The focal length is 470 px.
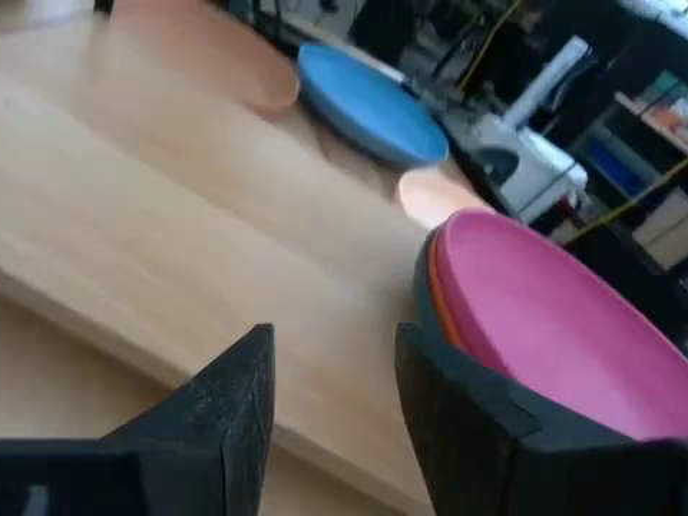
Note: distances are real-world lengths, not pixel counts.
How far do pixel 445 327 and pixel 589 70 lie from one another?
4.407m

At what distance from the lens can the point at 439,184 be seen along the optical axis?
53.4cm

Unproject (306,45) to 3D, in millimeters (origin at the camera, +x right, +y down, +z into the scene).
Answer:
(-47, -255, 553)

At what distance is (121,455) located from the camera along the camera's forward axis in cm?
3.2

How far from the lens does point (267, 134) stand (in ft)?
0.921

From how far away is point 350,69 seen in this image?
576mm

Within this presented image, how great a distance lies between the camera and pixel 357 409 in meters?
0.176

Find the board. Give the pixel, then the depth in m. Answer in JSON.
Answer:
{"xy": [99, 187], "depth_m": 0.174}

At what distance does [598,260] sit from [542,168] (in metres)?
0.515

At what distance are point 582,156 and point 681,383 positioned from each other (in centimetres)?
424.1

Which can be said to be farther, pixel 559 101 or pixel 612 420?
pixel 559 101

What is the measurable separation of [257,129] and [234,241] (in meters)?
0.104

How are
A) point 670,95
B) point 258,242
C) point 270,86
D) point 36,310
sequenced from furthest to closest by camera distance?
point 670,95
point 270,86
point 258,242
point 36,310

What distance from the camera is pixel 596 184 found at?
3839 mm

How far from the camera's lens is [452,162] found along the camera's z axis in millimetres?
618

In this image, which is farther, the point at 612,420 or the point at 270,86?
the point at 270,86

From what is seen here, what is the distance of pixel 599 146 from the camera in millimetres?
3914

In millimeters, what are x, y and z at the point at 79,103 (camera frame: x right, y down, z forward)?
(-119, -70, 197)
